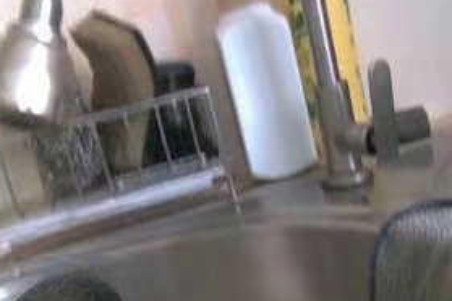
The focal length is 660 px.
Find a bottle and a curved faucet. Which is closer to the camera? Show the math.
Bottle: at (253, 34), depth ≈ 48.1 cm
Curved faucet: at (26, 86), depth ≈ 26.3 cm
Compare the depths: 26.3 < 48.1
Answer: curved faucet
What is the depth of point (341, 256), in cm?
40.4
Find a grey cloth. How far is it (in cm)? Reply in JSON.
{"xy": [436, 248], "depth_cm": 33.1}
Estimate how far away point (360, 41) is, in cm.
56.4
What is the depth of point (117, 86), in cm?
45.2
